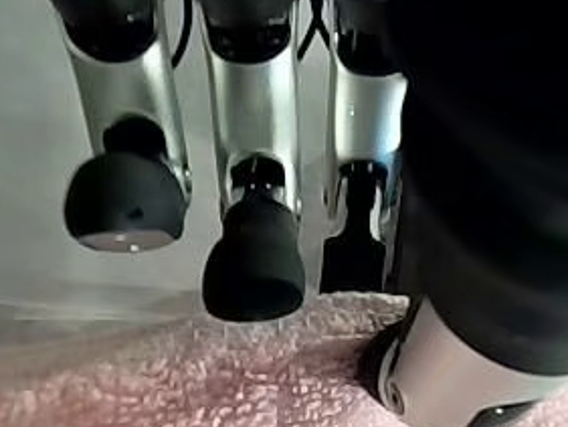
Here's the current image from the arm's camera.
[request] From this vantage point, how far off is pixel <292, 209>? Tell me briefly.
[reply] Looks like 13.6 cm.
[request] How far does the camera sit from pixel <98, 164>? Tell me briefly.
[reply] Maybe 12.8 cm.
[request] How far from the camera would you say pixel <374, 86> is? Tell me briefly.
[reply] Approximately 13.5 cm.
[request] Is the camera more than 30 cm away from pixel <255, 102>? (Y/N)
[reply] N
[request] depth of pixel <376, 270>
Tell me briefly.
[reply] 12.3 cm from the camera.
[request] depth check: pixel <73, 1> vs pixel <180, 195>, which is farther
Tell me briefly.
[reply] Pixel <180, 195>, it's more distant.
